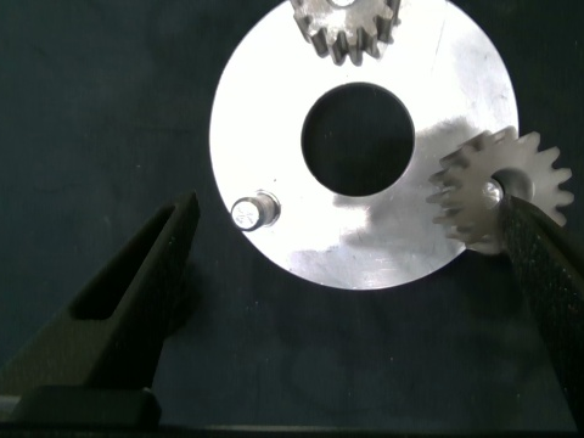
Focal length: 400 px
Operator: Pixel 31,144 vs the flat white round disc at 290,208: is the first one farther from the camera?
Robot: yes
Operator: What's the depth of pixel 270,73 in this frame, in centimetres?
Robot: approximately 18 cm
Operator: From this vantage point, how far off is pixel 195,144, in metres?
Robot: approximately 0.20 m
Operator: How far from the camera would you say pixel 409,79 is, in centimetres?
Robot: approximately 17 cm
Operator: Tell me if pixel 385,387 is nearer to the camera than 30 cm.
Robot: yes
